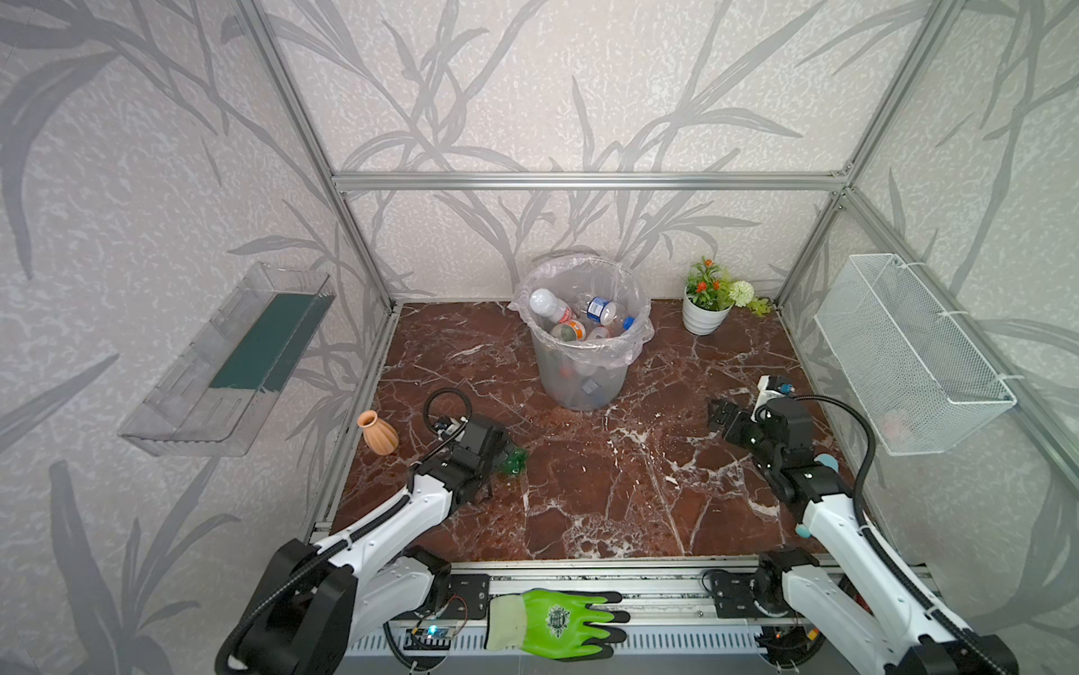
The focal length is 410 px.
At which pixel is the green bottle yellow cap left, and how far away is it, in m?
(519, 461), 0.876 m
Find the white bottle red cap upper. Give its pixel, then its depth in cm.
(544, 301), 87.2 cm
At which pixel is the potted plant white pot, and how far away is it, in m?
(698, 321), 1.094 m
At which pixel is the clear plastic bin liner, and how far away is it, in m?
(566, 278), 0.936 m
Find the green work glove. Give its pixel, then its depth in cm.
(540, 622), 71.4 cm
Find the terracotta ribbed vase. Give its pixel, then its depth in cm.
(382, 437), 87.5 cm
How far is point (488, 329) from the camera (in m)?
1.17
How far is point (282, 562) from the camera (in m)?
0.42
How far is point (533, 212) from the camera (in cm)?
104.3
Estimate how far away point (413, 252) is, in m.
1.13
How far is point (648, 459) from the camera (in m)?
0.92
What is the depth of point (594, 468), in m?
0.91
